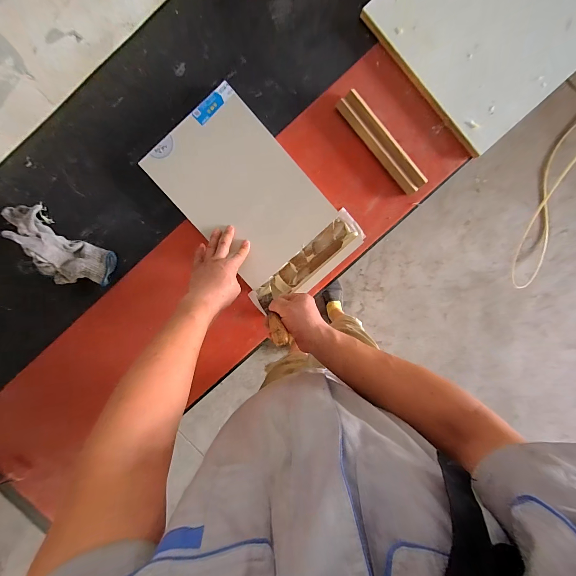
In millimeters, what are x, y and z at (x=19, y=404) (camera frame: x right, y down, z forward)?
(-589, 255, 603)

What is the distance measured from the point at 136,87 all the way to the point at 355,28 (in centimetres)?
46.3

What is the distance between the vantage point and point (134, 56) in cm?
55.5

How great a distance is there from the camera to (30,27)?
0.437 m

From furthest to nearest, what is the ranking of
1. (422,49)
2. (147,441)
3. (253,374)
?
(253,374)
(422,49)
(147,441)

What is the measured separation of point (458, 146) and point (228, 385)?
129.7cm

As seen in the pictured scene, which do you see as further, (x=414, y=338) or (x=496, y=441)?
(x=414, y=338)

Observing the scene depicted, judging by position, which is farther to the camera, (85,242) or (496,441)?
(85,242)

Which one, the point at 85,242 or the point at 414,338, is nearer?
the point at 85,242

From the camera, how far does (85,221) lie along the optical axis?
570mm

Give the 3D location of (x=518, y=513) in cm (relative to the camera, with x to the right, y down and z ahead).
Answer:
(14.2, 13.9, 17.0)

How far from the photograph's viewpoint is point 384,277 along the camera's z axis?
54.93 inches

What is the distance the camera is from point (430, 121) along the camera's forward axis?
0.573 meters

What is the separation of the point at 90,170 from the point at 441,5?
30.62 inches

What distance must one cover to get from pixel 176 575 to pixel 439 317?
149.9 cm

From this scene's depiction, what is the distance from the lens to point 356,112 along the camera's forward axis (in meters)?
0.560

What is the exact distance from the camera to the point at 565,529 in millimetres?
152

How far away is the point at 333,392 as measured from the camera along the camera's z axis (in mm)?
395

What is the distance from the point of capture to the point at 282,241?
25.40 inches

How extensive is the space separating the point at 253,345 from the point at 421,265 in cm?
116.2

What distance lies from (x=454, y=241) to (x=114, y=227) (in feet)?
4.858

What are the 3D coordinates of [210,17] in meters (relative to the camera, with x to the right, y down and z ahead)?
(-0.155, -0.542, 0.551)

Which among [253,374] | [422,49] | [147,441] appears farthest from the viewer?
[253,374]
